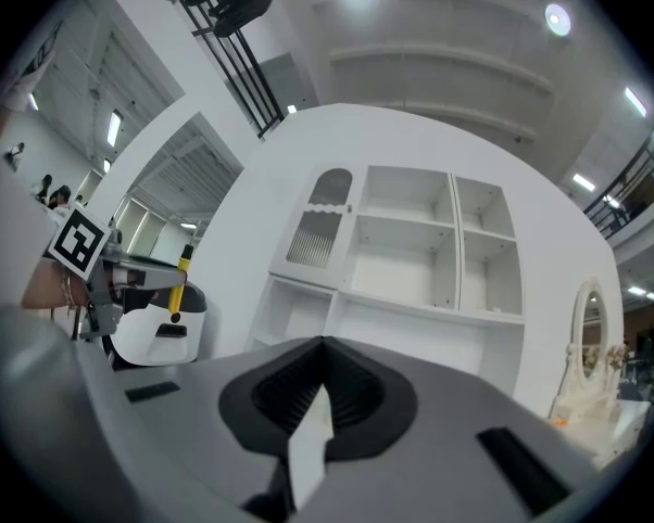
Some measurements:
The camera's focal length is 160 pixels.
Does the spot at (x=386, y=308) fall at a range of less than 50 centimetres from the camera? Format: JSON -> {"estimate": false}
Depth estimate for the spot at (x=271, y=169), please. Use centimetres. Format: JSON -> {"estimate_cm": 138.3}
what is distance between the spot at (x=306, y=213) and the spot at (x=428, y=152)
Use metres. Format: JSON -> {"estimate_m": 1.094}
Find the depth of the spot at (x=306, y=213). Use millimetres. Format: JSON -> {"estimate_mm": 696}
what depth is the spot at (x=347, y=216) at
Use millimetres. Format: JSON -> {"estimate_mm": 634}
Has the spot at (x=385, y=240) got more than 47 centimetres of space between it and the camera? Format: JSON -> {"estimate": true}
